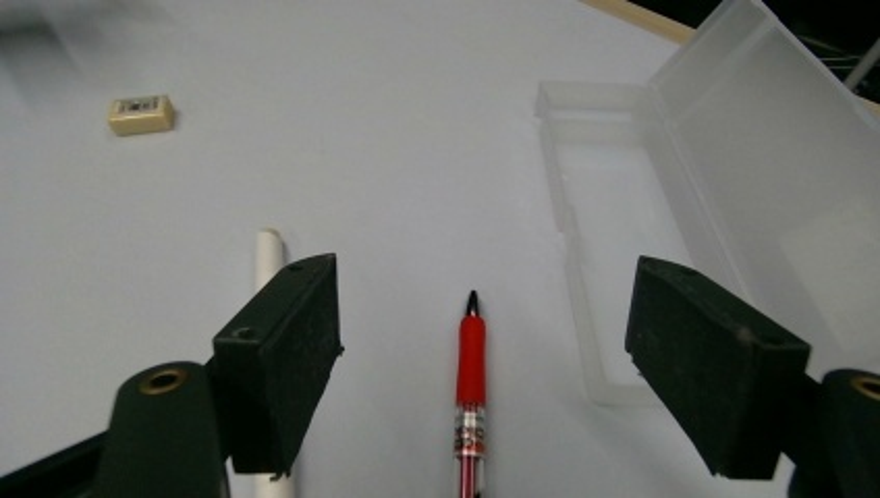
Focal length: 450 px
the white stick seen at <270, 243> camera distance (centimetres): 21.5
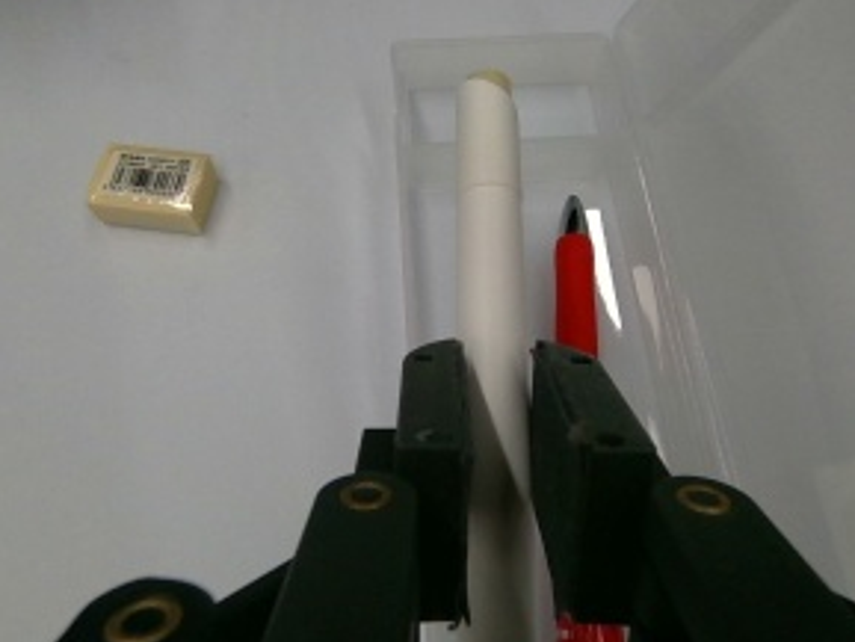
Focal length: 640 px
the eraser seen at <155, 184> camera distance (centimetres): 18.8
